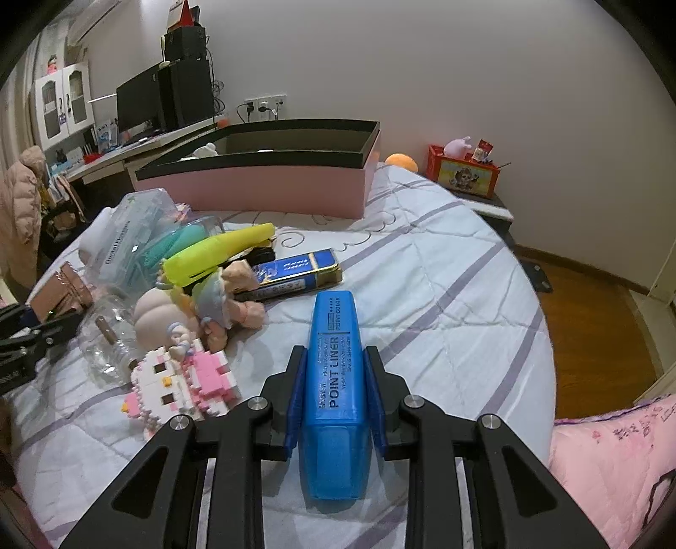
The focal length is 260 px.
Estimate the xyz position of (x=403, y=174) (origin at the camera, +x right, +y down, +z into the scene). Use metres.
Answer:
(0.090, -0.148, 0.302)

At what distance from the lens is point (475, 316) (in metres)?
0.138

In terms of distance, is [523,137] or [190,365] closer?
[190,365]

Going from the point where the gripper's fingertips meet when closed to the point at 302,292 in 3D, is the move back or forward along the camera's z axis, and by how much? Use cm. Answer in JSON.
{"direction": "forward", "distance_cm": 2.6}

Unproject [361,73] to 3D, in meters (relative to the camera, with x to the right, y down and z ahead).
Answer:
(0.131, -1.012, 0.904)

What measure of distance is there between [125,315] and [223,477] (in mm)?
149

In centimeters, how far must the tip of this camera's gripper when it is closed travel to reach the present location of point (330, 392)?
3.9

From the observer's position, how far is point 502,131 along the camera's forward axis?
3.030ft

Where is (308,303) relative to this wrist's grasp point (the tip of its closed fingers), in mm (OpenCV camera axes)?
(-15, -29, 19)

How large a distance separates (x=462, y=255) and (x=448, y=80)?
1234 mm

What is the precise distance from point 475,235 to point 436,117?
3.825 feet

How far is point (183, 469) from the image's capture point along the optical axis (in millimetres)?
47

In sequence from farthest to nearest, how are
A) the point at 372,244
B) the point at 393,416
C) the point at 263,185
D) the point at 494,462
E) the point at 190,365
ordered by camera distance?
the point at 263,185 > the point at 372,244 > the point at 190,365 > the point at 393,416 > the point at 494,462

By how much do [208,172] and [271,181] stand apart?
6.8 centimetres

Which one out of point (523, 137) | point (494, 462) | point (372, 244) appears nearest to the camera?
point (494, 462)

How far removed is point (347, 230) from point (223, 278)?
112mm

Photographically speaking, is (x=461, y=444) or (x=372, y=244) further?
(x=372, y=244)

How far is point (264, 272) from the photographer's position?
0.497ft

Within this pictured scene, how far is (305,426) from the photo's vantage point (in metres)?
0.082

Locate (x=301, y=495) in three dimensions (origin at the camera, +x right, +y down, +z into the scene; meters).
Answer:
(-0.012, 0.078, 0.076)

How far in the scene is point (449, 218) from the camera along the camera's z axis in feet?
0.721

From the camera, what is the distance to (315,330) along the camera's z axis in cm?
11.4

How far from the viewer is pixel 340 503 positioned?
73 mm

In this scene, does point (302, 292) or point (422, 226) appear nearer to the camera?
point (302, 292)

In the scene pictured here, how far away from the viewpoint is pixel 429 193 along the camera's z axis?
0.849 ft

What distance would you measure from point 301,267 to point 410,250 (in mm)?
82

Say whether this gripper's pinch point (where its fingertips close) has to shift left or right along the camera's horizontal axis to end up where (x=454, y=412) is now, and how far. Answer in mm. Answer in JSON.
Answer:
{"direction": "right", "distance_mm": 53}
